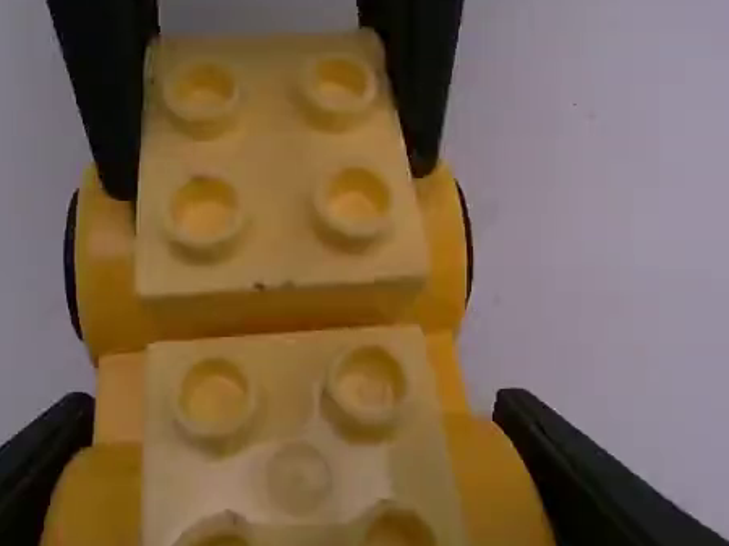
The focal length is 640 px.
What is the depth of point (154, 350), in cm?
6.7
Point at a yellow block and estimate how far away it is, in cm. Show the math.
Pixel: (276, 188)
Edges: (140, 188), (411, 177)
Size in pixels = sqrt((411 - 140)^2 + (188 - 177)^2) = 271 px
Real size: about 3.1 cm
Depth = focal length * real size / size in pixels = 640 * 3.1 / 271 = 7.3 cm
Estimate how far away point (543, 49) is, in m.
0.16
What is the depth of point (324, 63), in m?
0.08
